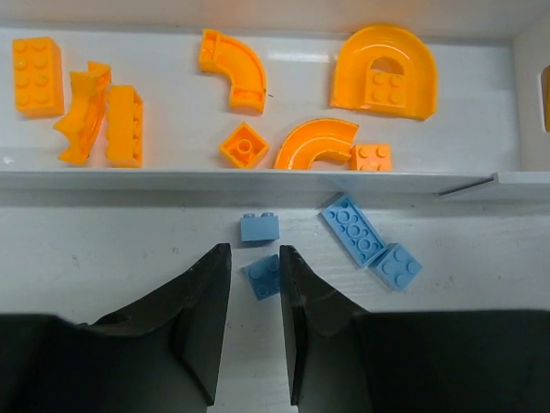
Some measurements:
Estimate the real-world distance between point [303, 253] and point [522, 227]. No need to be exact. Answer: 111 mm
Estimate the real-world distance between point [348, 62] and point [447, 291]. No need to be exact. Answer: 117 mm
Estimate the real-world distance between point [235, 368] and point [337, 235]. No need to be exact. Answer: 75 mm
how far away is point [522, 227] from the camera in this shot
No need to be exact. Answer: 178 mm
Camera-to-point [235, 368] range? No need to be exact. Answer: 158 mm
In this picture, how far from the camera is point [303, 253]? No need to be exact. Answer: 166 mm
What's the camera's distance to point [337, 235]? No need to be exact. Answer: 166 mm
